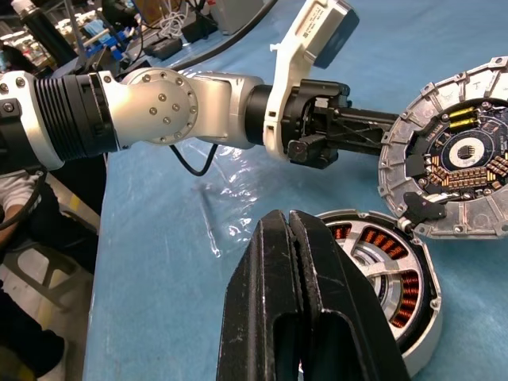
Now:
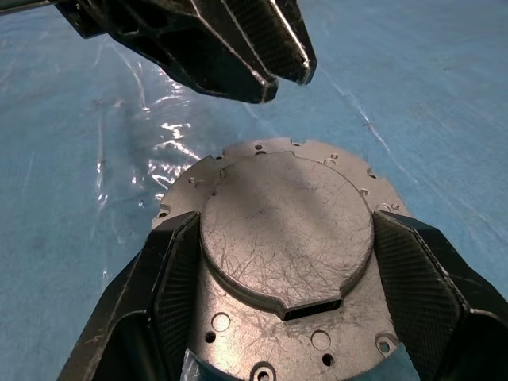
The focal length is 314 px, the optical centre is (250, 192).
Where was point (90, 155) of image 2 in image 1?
[201, 227]
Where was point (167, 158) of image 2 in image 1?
[252, 215]
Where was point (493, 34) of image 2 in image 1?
[489, 32]
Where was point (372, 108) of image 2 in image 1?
hidden
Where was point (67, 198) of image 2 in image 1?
[197, 258]
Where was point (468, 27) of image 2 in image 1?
[465, 33]
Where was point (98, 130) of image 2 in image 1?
[201, 209]
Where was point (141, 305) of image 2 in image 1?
on the gripper
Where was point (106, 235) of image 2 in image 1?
[229, 276]
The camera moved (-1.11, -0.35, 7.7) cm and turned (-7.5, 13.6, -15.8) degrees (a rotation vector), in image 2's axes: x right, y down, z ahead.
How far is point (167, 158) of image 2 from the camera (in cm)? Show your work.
Match in image 1: (252, 215)
Lens distortion: small
Corrected for the turn = (252, 215) rotated by (7.5, -13.6, 15.8) degrees = (176, 163)
Parallax in x = 176 - 167 = 9 px, too small to triangulate
Depth: about 20.0 cm
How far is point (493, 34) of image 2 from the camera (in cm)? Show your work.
Match in image 1: (489, 32)
Lens distortion: small
Corrected for the turn = (489, 32) rotated by (7.5, -13.6, 15.8) degrees = (433, 63)
Parallax in x = 433 - 493 = -60 px
Pixels from centre = 433 - 250 = 183 px
Depth = (focal length * move right - pixels from centre * move ahead) / parallax = (314 * (-1.11) - 183 * 7.7) / (-60) = (-348.54 - 1409.1) / (-60) = -1757.64 / (-60) = 29.3 cm
